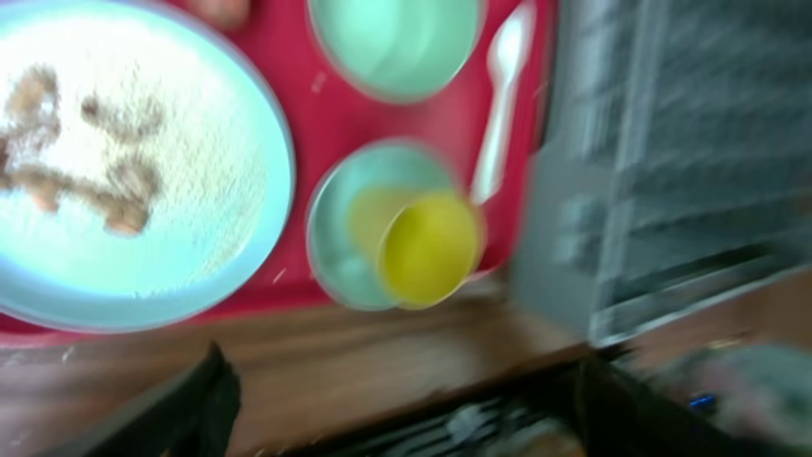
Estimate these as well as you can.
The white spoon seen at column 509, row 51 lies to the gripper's right.
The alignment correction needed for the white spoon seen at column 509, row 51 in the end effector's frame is 3.4 inches right and 2.2 inches up.
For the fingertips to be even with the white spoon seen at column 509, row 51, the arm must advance 11.8 inches.
